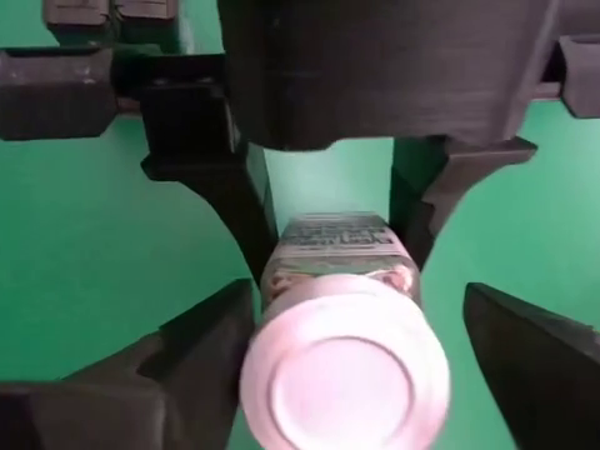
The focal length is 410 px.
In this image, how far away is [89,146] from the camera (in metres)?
0.28

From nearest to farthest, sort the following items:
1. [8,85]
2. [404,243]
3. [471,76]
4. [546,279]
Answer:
[471,76] < [8,85] < [404,243] < [546,279]

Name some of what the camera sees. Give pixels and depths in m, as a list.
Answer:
- cap [345,364]: 0.075 m

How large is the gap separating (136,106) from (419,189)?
0.286ft

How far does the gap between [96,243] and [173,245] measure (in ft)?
0.15

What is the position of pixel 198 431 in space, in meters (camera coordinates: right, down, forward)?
(-0.017, 0.036, 0.070)

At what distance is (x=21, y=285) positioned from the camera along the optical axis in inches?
9.92

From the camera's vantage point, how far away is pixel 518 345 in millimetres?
79

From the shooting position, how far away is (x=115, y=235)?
0.27 meters

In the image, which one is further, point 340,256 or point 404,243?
point 404,243

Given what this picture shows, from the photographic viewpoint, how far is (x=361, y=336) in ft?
0.24

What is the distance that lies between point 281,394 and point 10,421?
0.153ft

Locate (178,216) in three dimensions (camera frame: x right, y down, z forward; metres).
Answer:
(-0.080, -0.005, 0.275)

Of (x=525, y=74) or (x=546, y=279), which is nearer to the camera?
(x=525, y=74)

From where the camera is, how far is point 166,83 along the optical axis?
10.6 cm

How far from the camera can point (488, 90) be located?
0.194ft

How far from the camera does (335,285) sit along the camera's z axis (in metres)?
0.08

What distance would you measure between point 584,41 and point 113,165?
0.864 feet
